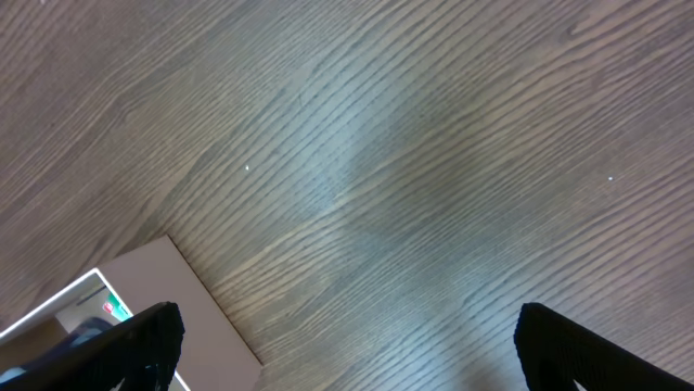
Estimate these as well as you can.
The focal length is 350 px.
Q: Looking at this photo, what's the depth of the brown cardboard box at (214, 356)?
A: 13.7 inches
